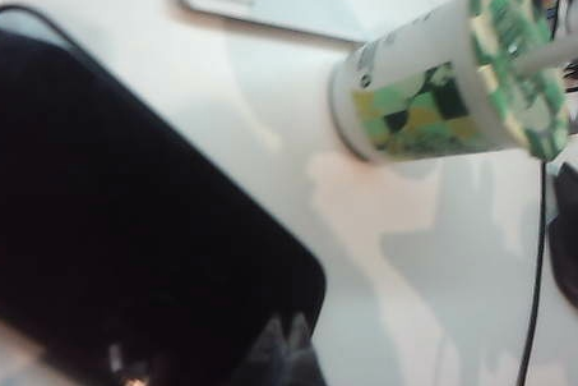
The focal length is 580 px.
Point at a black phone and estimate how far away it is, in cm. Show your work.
Pixel: (82, 226)
Edge pixels: (6, 321), (173, 130)
Size in pixels = sqrt((173 - 6)^2 + (321 - 130)^2) = 254 px
Actual size ≈ 7.7 cm
Depth = focal length * actual size / size in pixels = 580 * 7.7 / 254 = 17.6 cm
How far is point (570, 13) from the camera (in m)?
0.647
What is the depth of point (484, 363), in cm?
34.9
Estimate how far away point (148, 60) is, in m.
0.219
